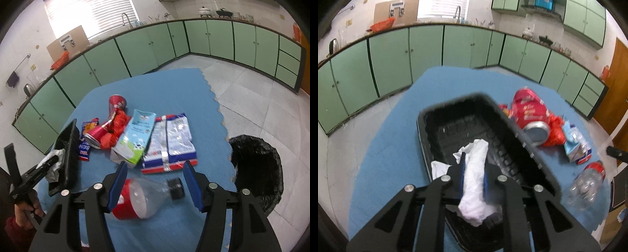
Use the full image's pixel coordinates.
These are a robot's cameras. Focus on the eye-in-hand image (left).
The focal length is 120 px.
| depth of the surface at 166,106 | 0.283 meters |
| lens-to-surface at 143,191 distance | 0.127 meters |
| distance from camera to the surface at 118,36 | 1.076 meters |
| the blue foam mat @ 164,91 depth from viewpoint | 0.328 meters |
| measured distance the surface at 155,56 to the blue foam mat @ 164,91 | 1.598 meters |
